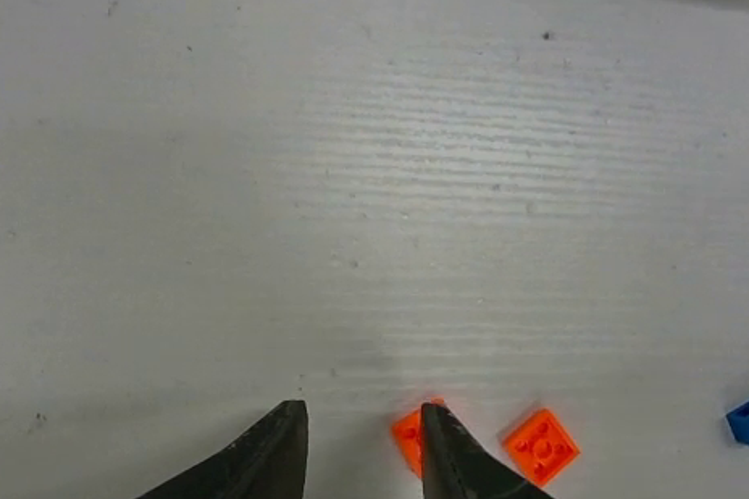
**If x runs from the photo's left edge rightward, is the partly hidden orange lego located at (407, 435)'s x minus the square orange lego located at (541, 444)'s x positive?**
no

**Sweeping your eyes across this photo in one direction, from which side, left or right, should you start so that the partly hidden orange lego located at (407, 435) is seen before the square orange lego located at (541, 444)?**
left

